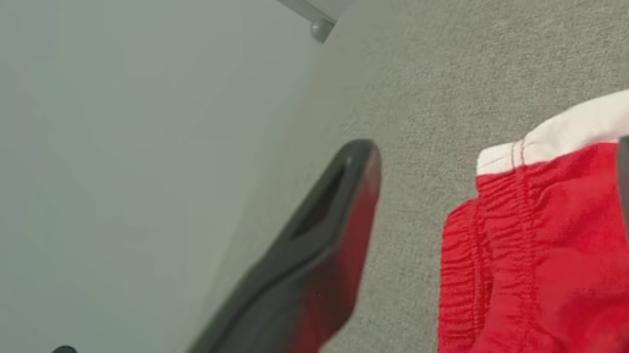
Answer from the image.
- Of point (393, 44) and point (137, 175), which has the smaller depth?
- Point (393, 44).
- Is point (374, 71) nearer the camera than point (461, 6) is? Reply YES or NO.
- NO.
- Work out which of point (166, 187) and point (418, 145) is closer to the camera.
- Point (418, 145).
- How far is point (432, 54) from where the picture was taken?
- 36.9 centimeters.
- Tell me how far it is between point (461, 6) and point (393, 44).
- 7.3 centimeters.
